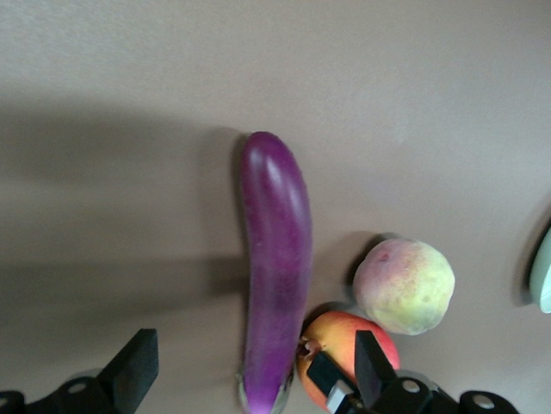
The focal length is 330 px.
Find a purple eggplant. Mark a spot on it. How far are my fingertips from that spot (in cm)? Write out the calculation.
Where the fingertips would meet: pixel (257, 337), depth ≈ 16.4 cm
Purple eggplant: pixel (278, 219), depth ≈ 19.2 cm
Forward = object depth − fingertip depth = 19.2 − 16.4 = 2.8 cm
Right of the fingertips ≈ 1.1 cm
Down from the fingertips ≈ -5.7 cm
Total distance = √(forward² + right² + down²) = √(2.8² + 1.1² + (-5.7)²) = 6.4 cm
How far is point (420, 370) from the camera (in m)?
0.414
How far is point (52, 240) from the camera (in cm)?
16.6
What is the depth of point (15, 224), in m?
0.156
